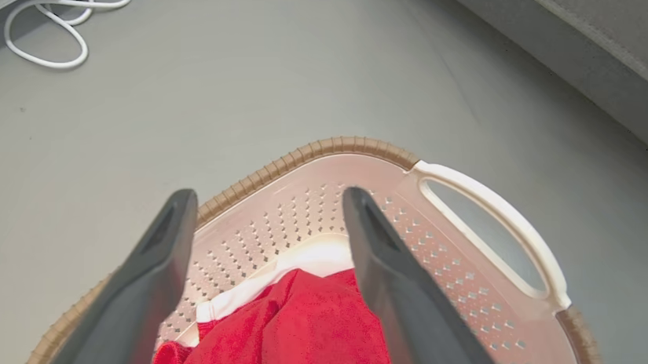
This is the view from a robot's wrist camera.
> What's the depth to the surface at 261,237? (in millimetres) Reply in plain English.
Its depth is about 303 mm.
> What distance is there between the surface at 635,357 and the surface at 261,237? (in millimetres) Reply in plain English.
Estimated: 349 mm.
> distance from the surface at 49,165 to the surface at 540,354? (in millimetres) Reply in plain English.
495 mm or so.
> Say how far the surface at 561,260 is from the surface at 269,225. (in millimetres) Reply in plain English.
292 mm or so.
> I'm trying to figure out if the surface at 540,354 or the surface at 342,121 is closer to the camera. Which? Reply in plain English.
The surface at 540,354 is in front.
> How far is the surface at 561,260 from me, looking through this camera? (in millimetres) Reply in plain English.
The camera is 398 mm from the surface at 561,260.
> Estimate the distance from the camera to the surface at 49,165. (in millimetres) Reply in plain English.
It's roughly 413 mm from the lens.
